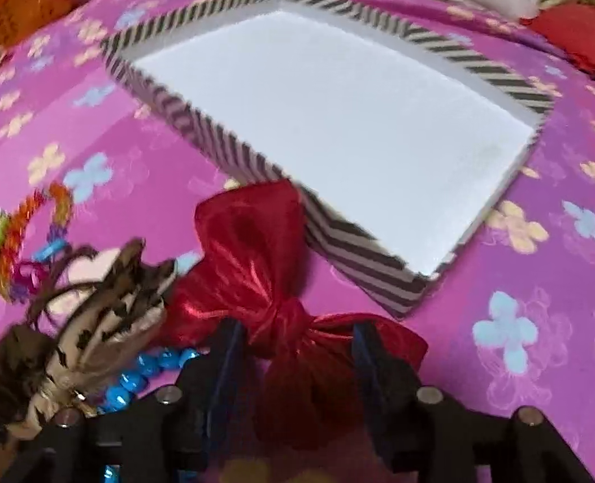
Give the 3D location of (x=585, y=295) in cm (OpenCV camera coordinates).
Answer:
(16.6, 3.1, 14.6)

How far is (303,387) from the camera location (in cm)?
10.3

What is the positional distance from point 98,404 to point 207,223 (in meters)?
0.085

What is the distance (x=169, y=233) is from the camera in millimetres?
165

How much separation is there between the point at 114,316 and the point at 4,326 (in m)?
0.087

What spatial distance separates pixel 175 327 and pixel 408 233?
0.384 ft

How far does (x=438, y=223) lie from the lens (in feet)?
0.562

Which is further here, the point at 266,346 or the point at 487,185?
the point at 487,185

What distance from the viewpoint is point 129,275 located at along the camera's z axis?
0.122 metres

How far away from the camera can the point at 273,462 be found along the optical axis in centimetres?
10.7

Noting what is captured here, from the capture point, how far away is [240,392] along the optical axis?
0.122 metres

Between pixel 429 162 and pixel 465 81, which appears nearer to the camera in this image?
pixel 429 162

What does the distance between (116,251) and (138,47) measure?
0.242 m

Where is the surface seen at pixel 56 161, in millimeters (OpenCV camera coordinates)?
(-172, -57, 199)

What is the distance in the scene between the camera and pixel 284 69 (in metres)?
0.259

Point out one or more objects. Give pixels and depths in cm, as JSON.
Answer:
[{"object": "leopard-print bow", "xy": [84, 340], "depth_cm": 10.6}, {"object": "red satin bow", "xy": [265, 272], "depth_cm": 12.4}]

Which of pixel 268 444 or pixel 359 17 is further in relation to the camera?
pixel 359 17

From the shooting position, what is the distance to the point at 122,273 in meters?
0.119
